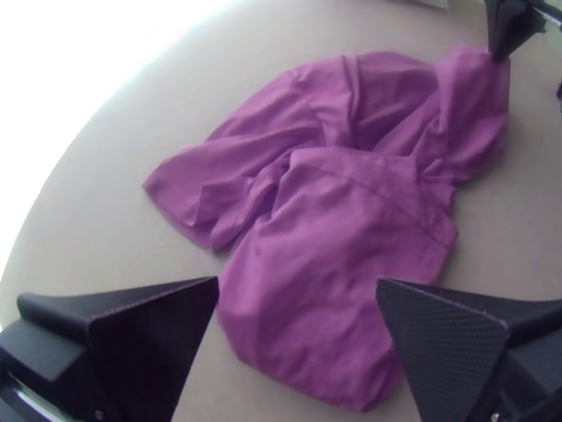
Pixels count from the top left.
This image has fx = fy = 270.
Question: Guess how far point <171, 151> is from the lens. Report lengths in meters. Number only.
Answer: 0.297

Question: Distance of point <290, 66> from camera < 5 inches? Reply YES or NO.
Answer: NO

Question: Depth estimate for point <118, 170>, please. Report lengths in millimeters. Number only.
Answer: 303

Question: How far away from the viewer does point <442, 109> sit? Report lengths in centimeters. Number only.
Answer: 22.1

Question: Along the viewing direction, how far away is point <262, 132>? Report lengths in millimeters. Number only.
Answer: 261

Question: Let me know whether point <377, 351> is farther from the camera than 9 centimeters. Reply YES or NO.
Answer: YES

